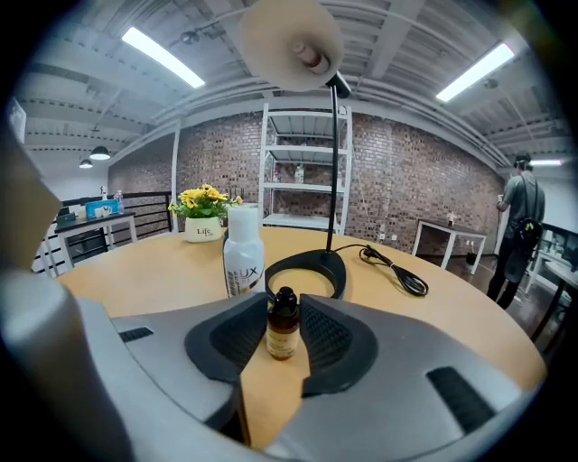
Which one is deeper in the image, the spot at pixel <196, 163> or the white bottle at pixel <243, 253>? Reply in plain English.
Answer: the spot at pixel <196, 163>
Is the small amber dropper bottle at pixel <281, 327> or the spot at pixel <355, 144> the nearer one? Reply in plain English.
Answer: The small amber dropper bottle at pixel <281, 327>, I think.
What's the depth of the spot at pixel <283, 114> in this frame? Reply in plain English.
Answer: Estimated at 130.9 cm.
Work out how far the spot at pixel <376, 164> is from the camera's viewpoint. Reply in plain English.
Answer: It's about 184.8 cm away.
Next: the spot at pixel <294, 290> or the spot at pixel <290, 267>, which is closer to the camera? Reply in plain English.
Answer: The spot at pixel <294, 290>, by the look of it.
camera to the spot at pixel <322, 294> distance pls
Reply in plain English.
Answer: Close to 21.1 cm.
